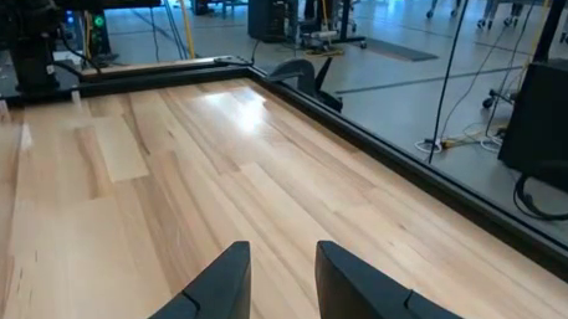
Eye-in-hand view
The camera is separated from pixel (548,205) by 2037 mm.
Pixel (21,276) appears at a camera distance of 286 mm.
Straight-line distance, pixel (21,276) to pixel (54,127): 318 mm.
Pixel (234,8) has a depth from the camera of 5493 mm.
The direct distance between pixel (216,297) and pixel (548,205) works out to 2366 mm.
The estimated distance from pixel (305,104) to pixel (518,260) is 372 mm.
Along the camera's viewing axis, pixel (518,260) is 344 mm out.
